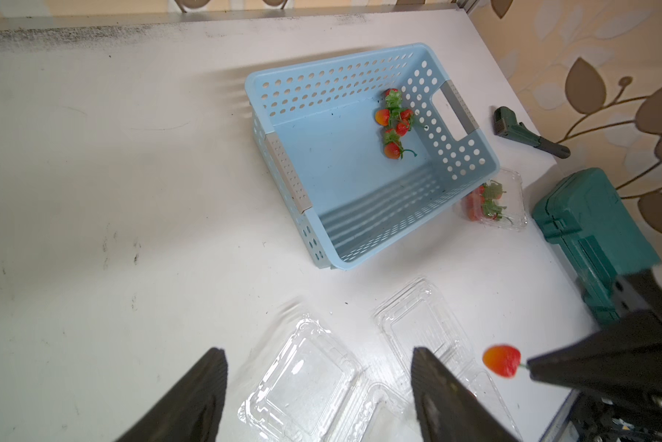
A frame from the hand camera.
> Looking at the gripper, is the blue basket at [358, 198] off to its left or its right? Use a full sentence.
From the hand's current position, the blue basket at [358, 198] is to the right.
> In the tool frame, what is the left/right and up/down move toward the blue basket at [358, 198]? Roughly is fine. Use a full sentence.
The sideways and vertical offset from the gripper's axis to the blue basket at [358, 198] is 0.06 m to the right and 0.05 m down.
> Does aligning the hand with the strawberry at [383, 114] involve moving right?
yes
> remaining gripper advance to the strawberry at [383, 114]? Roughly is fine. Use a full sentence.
In the gripper's forward direction, the gap from the tips to the strawberry at [383, 114] measures 0.36 m.
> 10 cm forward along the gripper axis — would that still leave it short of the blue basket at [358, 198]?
yes
